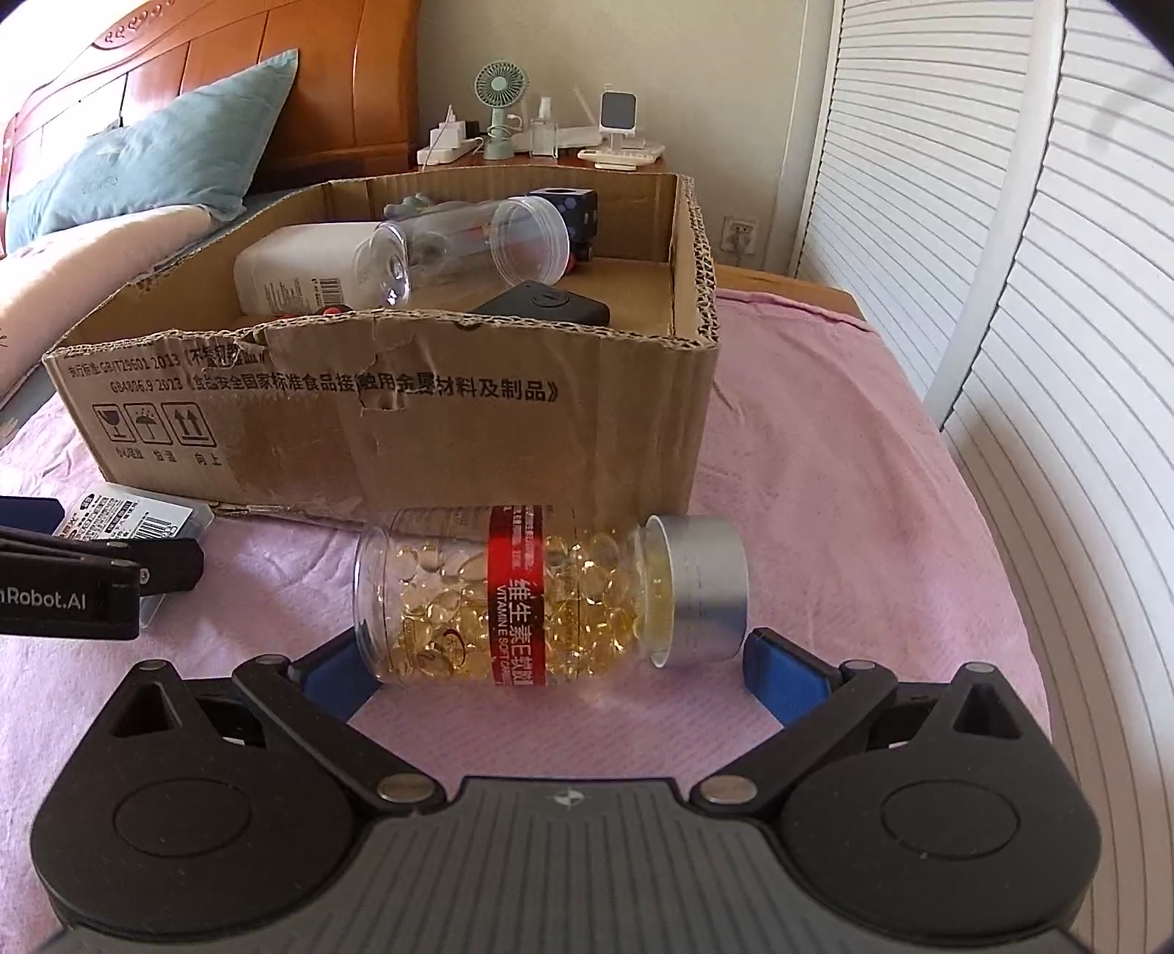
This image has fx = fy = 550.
Which is closer: the cardboard box, the white bottle near (544, 133)? Use a full sentence. Depth-wise, of the cardboard box and the white bottle near (544, 133), the nearer is the cardboard box.
What's the depth of the red label in this frame? Use a full sentence. The red label appears at a camera distance of 13.1 centimeters.
Width of the red label please. Use a full sentence. To grasp the red label, the gripper must open about 1.2 centimeters.
Longest visible extent of the red label? Use a full sentence. From one end to the other, the red label is roughly 4.4 centimeters.
